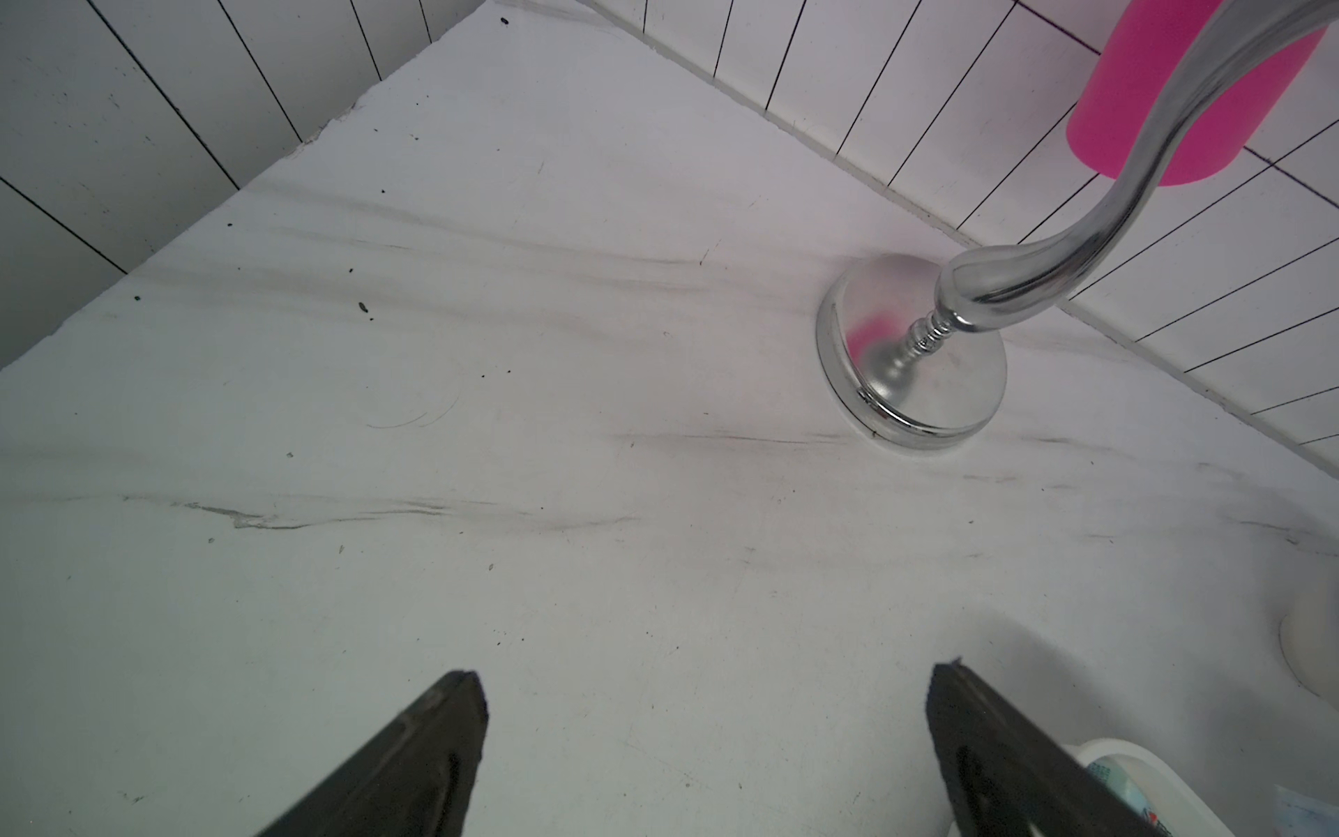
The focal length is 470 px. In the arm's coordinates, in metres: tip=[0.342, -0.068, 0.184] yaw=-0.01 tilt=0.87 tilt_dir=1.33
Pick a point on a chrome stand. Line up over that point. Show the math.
Chrome stand: pixel (913, 381)
Spot straight below the gripper: (607, 644)
Error right in the image ≈ 0.198 m
Error up in the image ≈ 0.155 m
Image right, in the arm's axes = (cos(yaw), sin(yaw)) = (cos(-0.01), sin(-0.01)) = (1.000, -0.010)
Image up, in the arm's axes = (-sin(yaw), cos(yaw)) = (0.010, 1.000)
Move = error right × image right + error up × image up = 0.198 × (1.000, -0.010) + 0.155 × (0.010, 1.000) = (0.200, 0.153) m
New position = tip + move = (0.342, -0.068) + (0.200, 0.153) = (0.542, 0.085) m
Length of the move = √(0.200² + 0.153²) = 0.252 m
Lined up already (within 0.02 m)? 0.252 ≥ 0.02, so no
